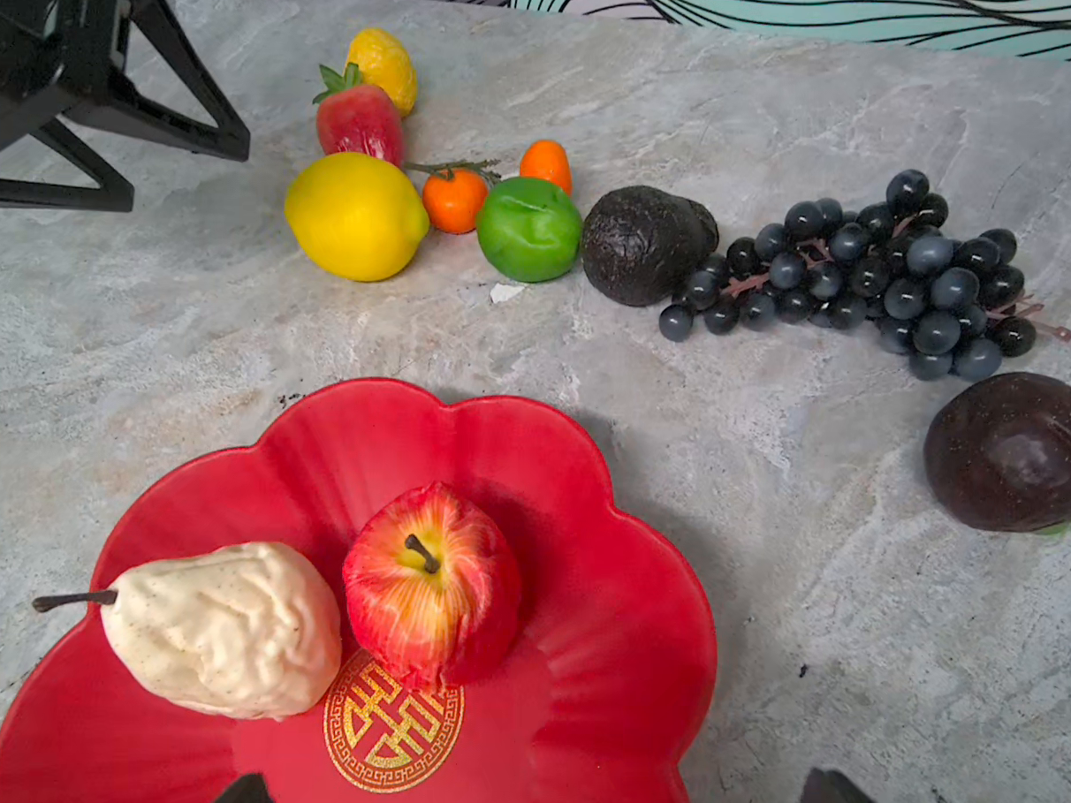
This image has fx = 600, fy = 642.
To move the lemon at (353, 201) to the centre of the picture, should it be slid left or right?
right
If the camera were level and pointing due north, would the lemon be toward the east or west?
west
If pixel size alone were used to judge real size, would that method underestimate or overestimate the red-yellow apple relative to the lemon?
overestimate
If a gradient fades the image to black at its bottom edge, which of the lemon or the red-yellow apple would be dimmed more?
the red-yellow apple
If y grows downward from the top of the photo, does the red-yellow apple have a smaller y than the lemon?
no
